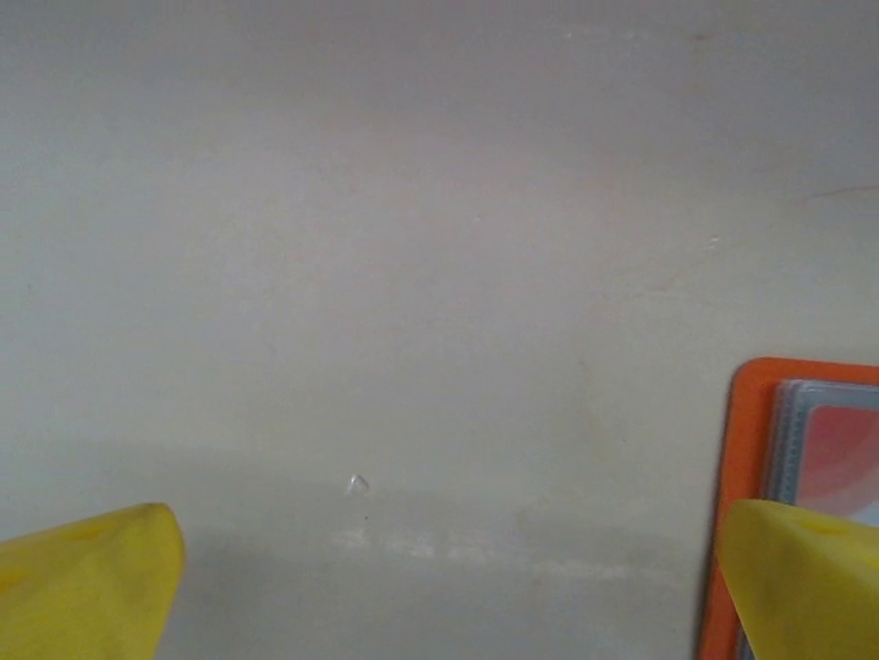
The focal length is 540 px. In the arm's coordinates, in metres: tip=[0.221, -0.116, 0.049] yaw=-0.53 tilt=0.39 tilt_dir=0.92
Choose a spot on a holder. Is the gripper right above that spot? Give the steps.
Holder: at (735, 468)
Where the gripper would land: (441, 466)
Gap right in the picture ≈ 0.070 m
Gap up in the picture ≈ -0.002 m
Picture right, in the arm's axes = (cos(yaw), sin(yaw)) = (cos(-0.53), sin(-0.53)) = (0.863, -0.506)
Picture up, in the arm's axes = (-sin(yaw), cos(yaw)) = (0.506, 0.863)
Move = gap right × picture right + gap up × picture up = 0.070 × (0.863, -0.506) + (-0.002) × (0.506, 0.863) = (0.059, -0.037) m
Goal = tip + move = (0.221, -0.116) + (0.059, -0.037) = (0.280, -0.153) m
Length of the move = √(0.059² + (-0.037)²) = 0.070 m
Lined up (within 0.02 m)? 0.070 ≥ 0.02, so no
